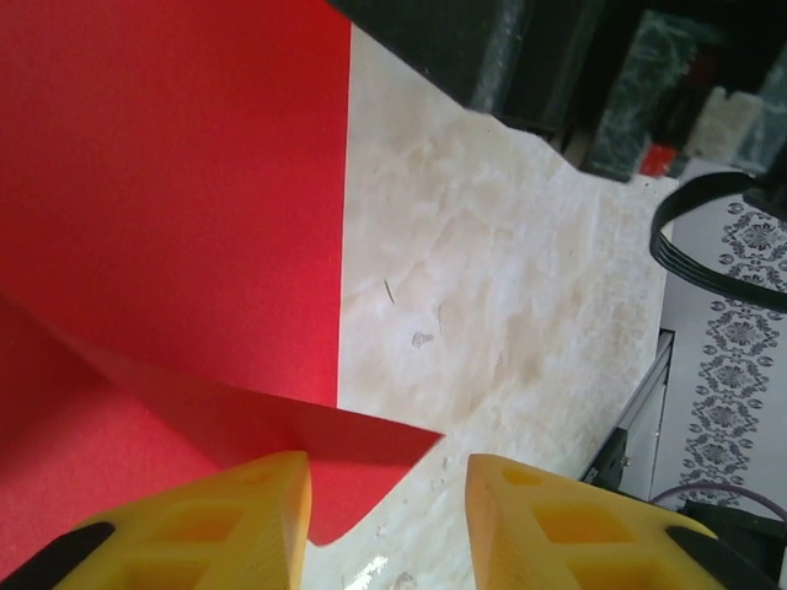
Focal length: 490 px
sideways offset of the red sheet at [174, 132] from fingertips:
Left 0.047 metres.
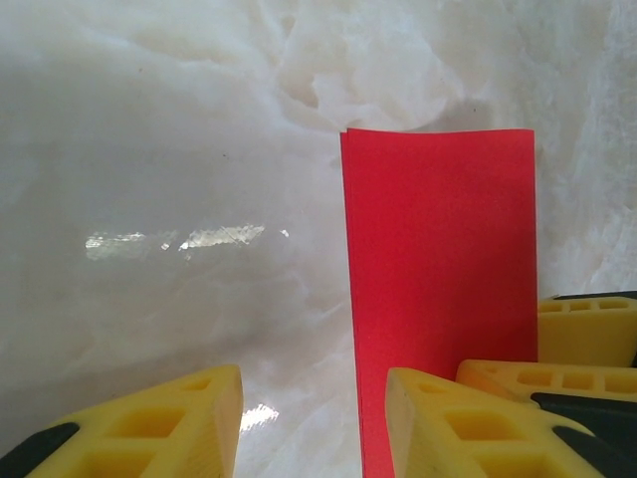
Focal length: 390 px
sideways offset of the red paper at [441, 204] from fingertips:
Right 0.048 metres.
